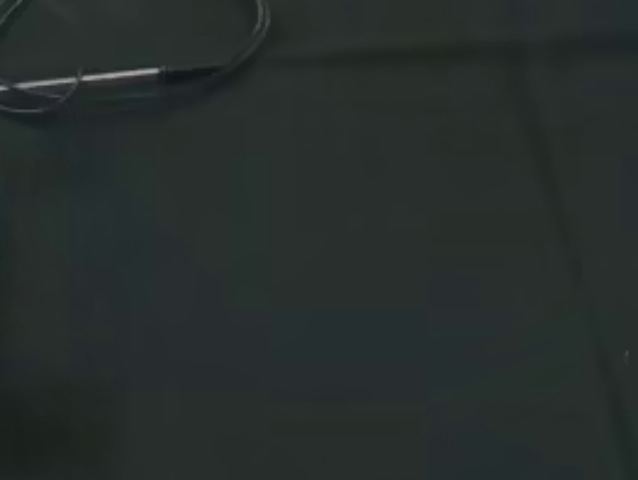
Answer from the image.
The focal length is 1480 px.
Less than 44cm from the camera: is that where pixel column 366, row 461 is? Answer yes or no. No
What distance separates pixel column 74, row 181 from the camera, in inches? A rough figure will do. Approx. 28in
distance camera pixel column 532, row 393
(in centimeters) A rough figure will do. Approx. 63cm
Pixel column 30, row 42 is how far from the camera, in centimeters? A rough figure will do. Approx. 80cm
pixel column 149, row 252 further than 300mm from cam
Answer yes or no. Yes
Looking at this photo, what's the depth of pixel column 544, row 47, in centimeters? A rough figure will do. Approx. 80cm
